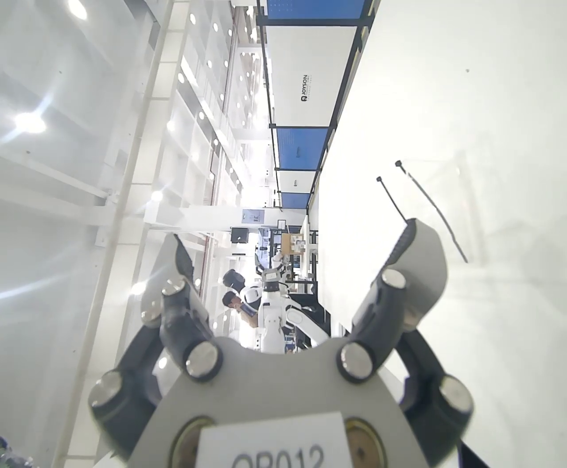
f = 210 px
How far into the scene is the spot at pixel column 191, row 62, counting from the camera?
around 6.5 meters
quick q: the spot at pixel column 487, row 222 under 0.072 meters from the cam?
no
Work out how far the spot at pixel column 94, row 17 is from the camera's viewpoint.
around 4.5 meters
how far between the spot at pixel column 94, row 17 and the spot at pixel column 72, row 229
around 5.0 meters
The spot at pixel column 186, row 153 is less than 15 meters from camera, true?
yes
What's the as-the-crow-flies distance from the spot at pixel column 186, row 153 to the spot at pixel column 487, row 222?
around 7.9 meters
